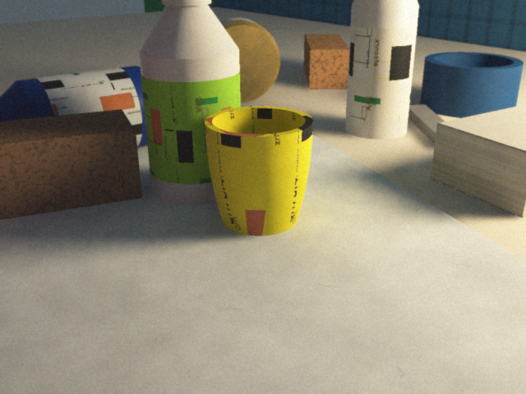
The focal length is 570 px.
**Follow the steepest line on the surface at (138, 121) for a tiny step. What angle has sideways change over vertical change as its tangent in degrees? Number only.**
4

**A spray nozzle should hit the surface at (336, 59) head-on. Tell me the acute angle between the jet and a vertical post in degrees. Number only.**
90

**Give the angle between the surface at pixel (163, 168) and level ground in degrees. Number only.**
90

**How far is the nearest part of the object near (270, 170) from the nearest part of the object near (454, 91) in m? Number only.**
0.261

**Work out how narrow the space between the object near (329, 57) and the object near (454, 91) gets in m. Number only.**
0.091

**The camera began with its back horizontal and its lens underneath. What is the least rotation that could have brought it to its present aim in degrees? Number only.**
66

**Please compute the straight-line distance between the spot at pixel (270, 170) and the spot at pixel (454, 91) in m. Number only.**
0.312

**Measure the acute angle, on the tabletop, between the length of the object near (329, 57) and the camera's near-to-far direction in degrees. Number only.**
1

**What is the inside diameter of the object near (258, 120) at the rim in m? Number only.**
0.053

